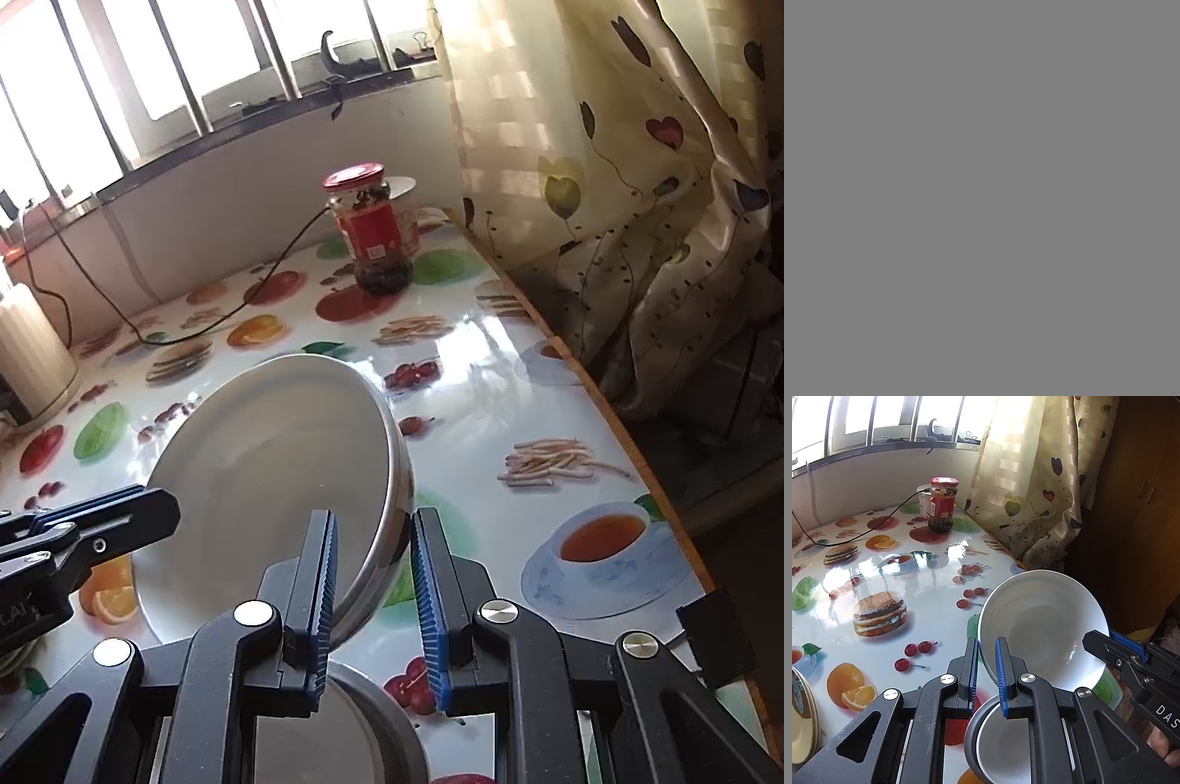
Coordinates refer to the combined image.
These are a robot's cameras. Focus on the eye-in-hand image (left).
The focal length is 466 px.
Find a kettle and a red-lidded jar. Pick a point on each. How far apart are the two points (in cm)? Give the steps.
Kettle: at (6, 342), depth ~ 47.7 cm
Red-lidded jar: at (373, 229), depth ~ 45.6 cm
Gap in the image plane ~ 49.5 cm
Depth gap = 47.7 - 45.6 = 2.1 cm
Distance = sqrt(gap in the image plane**2 + depth gap**2) = sqrt(49.5**2 + 2.1**2) = 49.5 cm
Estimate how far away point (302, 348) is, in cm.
46.4
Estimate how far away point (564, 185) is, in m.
0.443
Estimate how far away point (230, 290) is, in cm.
65.1
